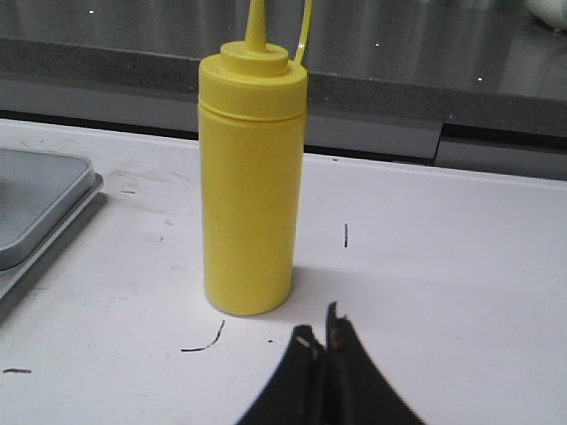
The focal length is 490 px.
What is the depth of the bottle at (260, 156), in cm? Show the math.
Actual size ≈ 5.9 cm
Endpoints: (200, 154), (303, 159)
Apparent size = √((303 − 200)² + (159 − 154)²) = 103 px
Depth = focal length × actual size / apparent size = 490 × 5.9 / 103 = 28.1 cm
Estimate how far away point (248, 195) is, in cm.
28.3
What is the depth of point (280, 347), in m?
0.319
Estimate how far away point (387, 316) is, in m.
0.354
